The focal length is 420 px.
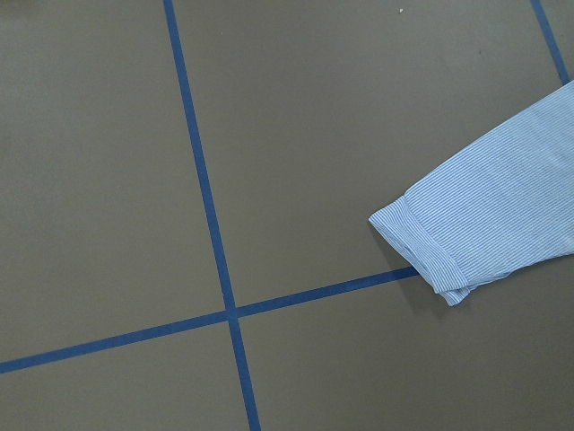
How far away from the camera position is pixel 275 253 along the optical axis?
1.363 feet

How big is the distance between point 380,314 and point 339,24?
31.2cm

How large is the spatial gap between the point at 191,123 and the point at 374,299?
260mm

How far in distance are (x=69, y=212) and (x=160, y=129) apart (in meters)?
0.124

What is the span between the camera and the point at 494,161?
428mm

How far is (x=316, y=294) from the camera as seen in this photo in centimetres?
40.9

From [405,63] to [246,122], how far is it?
0.602 ft

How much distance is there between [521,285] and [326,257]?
0.194 metres

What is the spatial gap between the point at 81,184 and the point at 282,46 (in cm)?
25.8

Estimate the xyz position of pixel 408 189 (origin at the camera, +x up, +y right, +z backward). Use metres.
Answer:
(0.028, 0.122, -0.422)

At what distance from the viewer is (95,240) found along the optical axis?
41.8cm

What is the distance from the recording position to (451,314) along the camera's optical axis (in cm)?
40.6

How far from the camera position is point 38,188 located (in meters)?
0.427

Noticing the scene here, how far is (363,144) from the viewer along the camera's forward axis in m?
0.434

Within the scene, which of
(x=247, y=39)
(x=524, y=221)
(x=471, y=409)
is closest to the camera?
(x=471, y=409)

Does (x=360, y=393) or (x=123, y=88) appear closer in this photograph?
(x=360, y=393)

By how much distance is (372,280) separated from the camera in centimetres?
41.1

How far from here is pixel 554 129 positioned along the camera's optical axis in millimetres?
436

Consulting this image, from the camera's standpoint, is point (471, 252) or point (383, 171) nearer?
point (471, 252)

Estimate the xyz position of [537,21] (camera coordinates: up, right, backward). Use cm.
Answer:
(21.7, 27.6, -45.8)

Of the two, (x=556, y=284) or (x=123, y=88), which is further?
(x=123, y=88)

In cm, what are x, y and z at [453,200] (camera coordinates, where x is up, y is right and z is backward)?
(1.7, 16.6, -41.8)

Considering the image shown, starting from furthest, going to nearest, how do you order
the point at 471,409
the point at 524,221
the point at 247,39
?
1. the point at 247,39
2. the point at 524,221
3. the point at 471,409
